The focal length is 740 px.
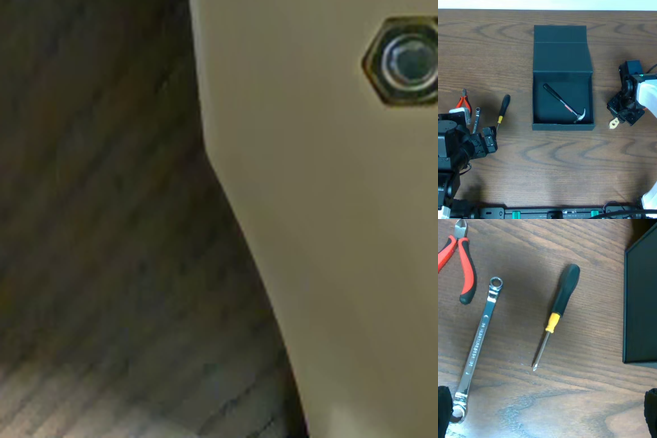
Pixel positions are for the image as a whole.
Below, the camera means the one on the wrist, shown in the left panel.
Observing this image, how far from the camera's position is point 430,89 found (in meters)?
0.062

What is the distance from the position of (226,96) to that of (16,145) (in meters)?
0.028

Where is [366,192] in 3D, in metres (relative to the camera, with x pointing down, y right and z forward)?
(-0.002, 0.014, 0.067)

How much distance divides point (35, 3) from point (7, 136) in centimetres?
1.5

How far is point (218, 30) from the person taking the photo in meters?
0.064

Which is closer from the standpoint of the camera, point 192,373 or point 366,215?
point 366,215

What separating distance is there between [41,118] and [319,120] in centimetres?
3.1

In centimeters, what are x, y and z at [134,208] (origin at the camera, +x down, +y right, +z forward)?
(-0.1, -0.9, 8.4)

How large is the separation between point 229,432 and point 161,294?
2.2 cm

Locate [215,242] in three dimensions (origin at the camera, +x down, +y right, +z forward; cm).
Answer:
(0.3, 0.0, 8.4)

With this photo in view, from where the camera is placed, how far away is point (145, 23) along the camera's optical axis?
74mm

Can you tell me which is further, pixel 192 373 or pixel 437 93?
pixel 192 373

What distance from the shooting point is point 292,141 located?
6.7 centimetres

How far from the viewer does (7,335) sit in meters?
0.095

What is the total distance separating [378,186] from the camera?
2.64 inches

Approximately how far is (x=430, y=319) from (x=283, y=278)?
0.61 inches

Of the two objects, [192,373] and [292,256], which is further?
[192,373]

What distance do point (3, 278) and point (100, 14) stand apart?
34 millimetres

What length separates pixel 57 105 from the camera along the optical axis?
80 mm

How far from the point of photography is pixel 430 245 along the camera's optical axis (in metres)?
0.068

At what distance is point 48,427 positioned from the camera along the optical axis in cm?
10.1
